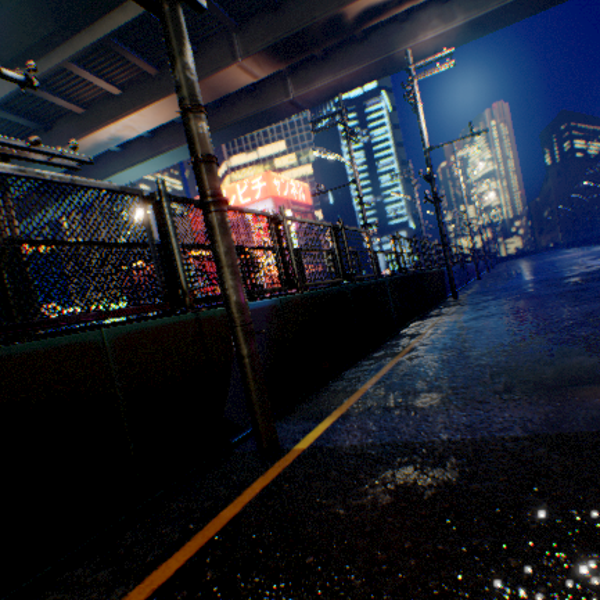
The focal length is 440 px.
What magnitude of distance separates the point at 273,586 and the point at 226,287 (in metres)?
2.41

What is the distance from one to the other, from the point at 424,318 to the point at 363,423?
9268mm

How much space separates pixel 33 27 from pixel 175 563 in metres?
19.9

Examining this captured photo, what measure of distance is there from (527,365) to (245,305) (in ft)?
10.8

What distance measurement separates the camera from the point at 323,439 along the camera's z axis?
3877 millimetres

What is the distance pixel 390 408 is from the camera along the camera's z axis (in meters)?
4.41

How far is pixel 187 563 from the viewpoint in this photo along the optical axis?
2.32 metres

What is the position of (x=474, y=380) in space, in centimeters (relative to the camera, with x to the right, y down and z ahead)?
(192, 90, 476)

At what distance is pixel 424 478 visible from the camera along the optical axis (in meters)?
2.70

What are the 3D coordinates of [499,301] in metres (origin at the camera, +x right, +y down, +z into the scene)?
(5.88, 0.09, 12.93)

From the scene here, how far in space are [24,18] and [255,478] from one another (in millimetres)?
19066

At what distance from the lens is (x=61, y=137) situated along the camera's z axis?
26163mm

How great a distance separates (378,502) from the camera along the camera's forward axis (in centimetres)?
253

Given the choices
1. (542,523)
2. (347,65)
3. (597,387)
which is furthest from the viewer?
(347,65)

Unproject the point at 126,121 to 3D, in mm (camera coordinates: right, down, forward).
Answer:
(-9181, -9392, 24443)

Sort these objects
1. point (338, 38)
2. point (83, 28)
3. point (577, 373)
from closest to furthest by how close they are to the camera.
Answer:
1. point (577, 373)
2. point (83, 28)
3. point (338, 38)

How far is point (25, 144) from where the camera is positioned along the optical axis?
6003 mm

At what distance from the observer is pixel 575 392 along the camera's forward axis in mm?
3660

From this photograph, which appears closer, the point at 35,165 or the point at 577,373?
the point at 577,373

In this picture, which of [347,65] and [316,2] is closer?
[316,2]

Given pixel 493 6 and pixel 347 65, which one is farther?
pixel 347 65

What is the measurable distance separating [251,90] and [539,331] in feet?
80.1

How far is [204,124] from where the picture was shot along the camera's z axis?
389 centimetres
